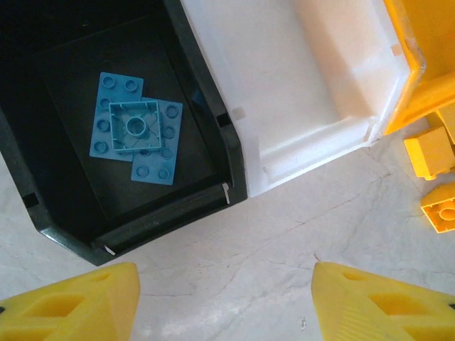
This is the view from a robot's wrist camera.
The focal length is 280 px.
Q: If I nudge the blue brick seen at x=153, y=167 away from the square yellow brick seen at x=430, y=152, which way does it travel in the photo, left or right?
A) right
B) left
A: B
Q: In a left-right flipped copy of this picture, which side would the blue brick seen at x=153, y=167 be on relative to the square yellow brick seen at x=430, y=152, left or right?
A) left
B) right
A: B
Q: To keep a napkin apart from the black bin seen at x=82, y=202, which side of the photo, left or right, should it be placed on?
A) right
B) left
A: A
